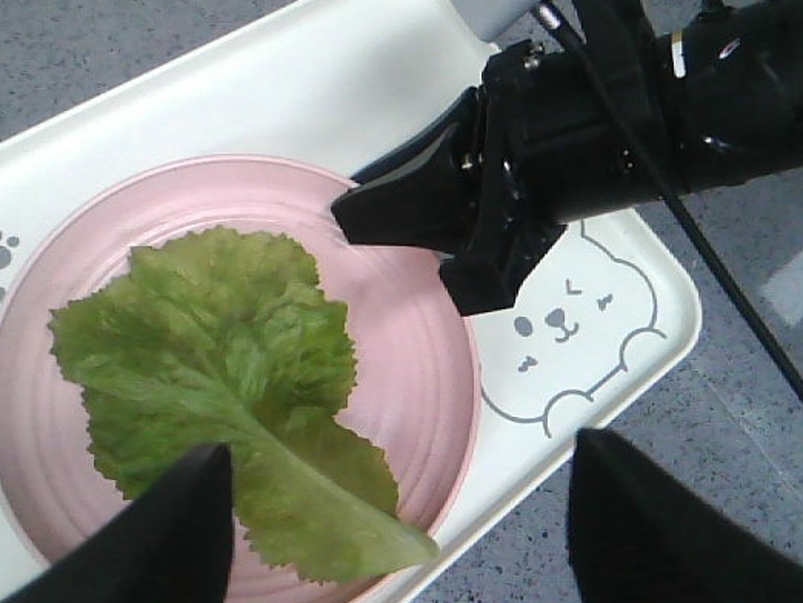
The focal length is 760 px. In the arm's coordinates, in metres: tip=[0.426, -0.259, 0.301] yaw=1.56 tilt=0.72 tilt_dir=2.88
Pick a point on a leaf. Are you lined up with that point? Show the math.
Leaf: pixel (219, 343)
Where the gripper would land if lowered vertically: (279, 523)
Error right in the picture ~ -0.029 m
Error up in the picture ~ 0.072 m
Picture right, in the arm's axes = (cos(yaw), sin(yaw)) = (cos(1.56), sin(1.56)) = (0.011, 1.000)
Picture up, in the arm's axes = (-sin(yaw), cos(yaw)) = (-1.000, 0.011)
Move = error right * picture right + error up * picture up = -0.029 * (0.011, 1.000) + 0.072 * (-1.000, 0.011) = (-0.072, -0.028) m
New position = tip + move = (0.426, -0.259) + (-0.072, -0.028) = (0.354, -0.287) m
Distance to move = sqrt((-0.072)**2 + (-0.028)**2) = 0.077 m
Lined up (within 0.02 m)? 0.077 >= 0.02, so no
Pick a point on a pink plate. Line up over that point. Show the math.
Pink plate: pixel (417, 396)
Where the gripper would land if lowered vertically: (279, 523)
Error right in the picture ~ 0.063 m
Error up in the picture ~ 0.058 m
Picture right, in the arm's axes = (cos(yaw), sin(yaw)) = (cos(1.56), sin(1.56)) = (0.011, 1.000)
Picture up, in the arm's axes = (-sin(yaw), cos(yaw)) = (-1.000, 0.011)
Move = error right * picture right + error up * picture up = 0.063 * (0.011, 1.000) + 0.058 * (-1.000, 0.011) = (-0.057, 0.064) m
New position = tip + move = (0.426, -0.259) + (-0.057, 0.064) = (0.369, -0.195) m
Distance to move = sqrt((-0.057)**2 + 0.064**2) = 0.086 m
Already lined up (within 0.02 m)? 0.086 >= 0.02, so no
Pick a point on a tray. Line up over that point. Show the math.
Tray: pixel (317, 85)
Where the gripper would land if lowered vertically: (279, 523)
Error right in the picture ~ 0.012 m
Error up in the picture ~ 0.219 m
Picture right, in the arm's axes = (cos(yaw), sin(yaw)) = (cos(1.56), sin(1.56)) = (0.011, 1.000)
Picture up, in the arm's axes = (-sin(yaw), cos(yaw)) = (-1.000, 0.011)
Move = error right * picture right + error up * picture up = 0.012 * (0.011, 1.000) + 0.219 * (-1.000, 0.011) = (-0.219, 0.014) m
New position = tip + move = (0.426, -0.259) + (-0.219, 0.014) = (0.207, -0.245) m
Distance to move = sqrt((-0.219)**2 + 0.014**2) = 0.219 m
Already lined up (within 0.02 m)? 0.219 >= 0.02, so no
